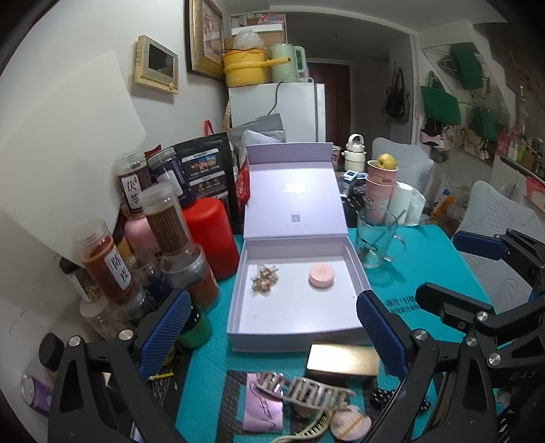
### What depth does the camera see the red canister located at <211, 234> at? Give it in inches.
14 inches

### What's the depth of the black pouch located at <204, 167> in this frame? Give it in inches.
17 inches

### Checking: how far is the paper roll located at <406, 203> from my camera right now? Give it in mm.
494 millimetres

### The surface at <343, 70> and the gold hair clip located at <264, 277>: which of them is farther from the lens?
The surface at <343, 70>

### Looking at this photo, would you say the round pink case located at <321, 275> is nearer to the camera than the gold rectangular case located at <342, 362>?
Nope

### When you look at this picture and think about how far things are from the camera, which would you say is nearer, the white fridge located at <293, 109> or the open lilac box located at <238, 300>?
The open lilac box

